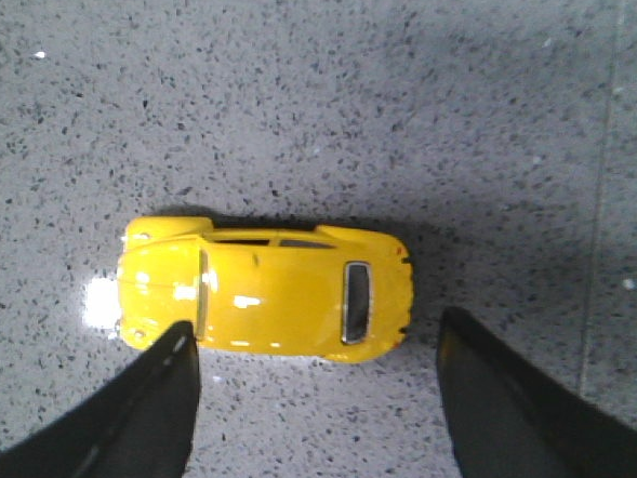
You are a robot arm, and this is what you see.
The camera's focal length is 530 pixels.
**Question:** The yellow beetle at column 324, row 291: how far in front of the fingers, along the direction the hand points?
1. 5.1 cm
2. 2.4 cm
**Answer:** 1

